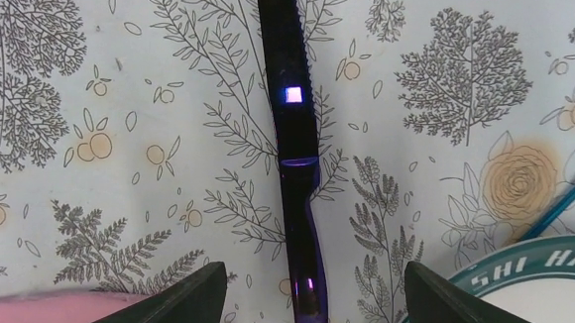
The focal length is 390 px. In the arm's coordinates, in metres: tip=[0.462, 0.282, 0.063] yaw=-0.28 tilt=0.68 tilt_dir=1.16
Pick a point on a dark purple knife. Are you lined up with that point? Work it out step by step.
Dark purple knife: pixel (281, 26)
Where the gripper would land, going straight down: (306, 242)
Offset right in the image ≈ -0.010 m
Offset up in the image ≈ 0.097 m
Image right, in the arm's axes = (cos(yaw), sin(yaw)) = (cos(-0.28), sin(-0.28)) = (0.961, -0.276)
Image up, in the arm's axes = (-sin(yaw), cos(yaw)) = (0.276, 0.961)
Move = offset right × image right + offset up × image up = -0.010 × (0.961, -0.276) + 0.097 × (0.276, 0.961) = (0.017, 0.096) m
Target = tip + move = (0.462, 0.282) + (0.017, 0.096) = (0.479, 0.378) m
Length of the move = √(0.017² + 0.096²) = 0.097 m
Lined up (within 0.02 m)? 0.097 ≥ 0.02, so no
